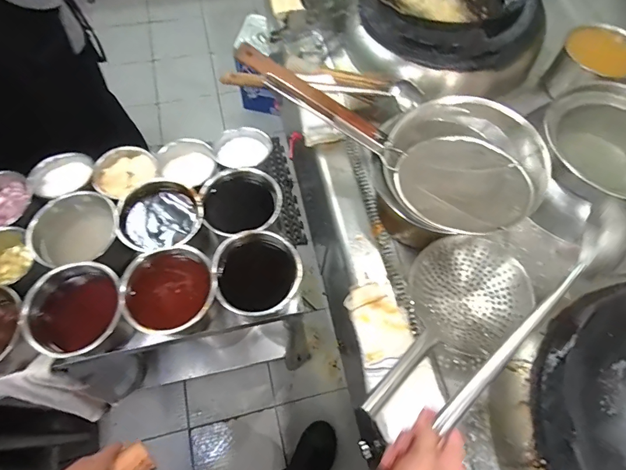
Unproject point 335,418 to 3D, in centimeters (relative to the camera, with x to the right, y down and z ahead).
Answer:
(7.9, 64.8, 140.3)

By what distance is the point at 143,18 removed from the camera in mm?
2308

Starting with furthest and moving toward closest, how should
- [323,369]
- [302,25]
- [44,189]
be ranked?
[323,369] → [302,25] → [44,189]

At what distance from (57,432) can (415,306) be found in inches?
42.45

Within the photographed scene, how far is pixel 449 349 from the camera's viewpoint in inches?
32.28

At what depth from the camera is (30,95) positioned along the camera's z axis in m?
1.173

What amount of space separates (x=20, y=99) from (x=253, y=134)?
0.805 meters

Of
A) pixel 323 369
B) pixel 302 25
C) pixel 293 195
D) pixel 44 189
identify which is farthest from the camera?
pixel 293 195

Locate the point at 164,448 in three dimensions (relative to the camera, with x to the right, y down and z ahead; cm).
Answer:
(-51.0, 73.4, 136.4)

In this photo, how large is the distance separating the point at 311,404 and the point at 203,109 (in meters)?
1.567

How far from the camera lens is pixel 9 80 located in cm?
108.2

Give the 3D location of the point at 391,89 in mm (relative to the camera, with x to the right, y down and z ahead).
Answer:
(192, -354, 967)

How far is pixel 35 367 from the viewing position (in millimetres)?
697

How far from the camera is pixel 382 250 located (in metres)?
0.892

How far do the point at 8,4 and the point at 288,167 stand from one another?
119.3cm

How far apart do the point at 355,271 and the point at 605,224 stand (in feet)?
1.443

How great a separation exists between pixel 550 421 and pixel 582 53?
36.73 inches

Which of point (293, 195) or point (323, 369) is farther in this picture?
point (293, 195)

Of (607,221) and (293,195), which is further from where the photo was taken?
(293,195)

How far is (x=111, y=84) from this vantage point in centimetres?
212.1

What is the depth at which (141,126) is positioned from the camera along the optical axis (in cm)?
216.6

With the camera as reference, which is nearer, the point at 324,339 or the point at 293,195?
the point at 324,339

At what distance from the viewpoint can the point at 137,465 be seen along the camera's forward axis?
593 millimetres
